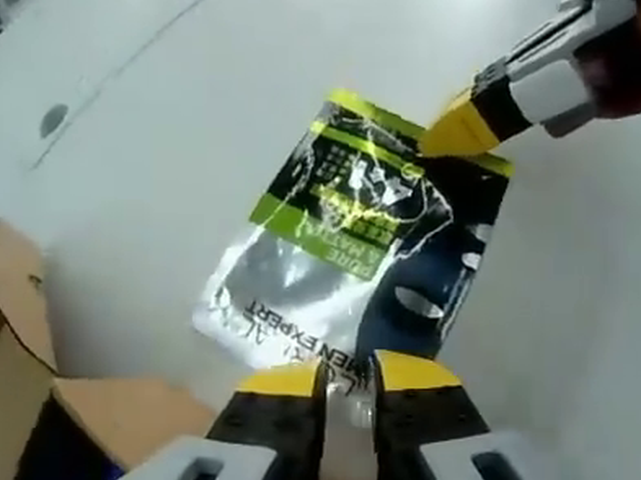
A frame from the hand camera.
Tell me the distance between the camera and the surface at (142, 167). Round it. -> Approx. 8 inches
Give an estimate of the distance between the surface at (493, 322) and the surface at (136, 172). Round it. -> Approx. 9 inches
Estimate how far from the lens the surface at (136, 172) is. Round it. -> Approx. 8 inches
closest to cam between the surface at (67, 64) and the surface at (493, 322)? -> The surface at (493, 322)
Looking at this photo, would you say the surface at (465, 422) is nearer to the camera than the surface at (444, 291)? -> Yes
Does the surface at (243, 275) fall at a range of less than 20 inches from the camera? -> Yes
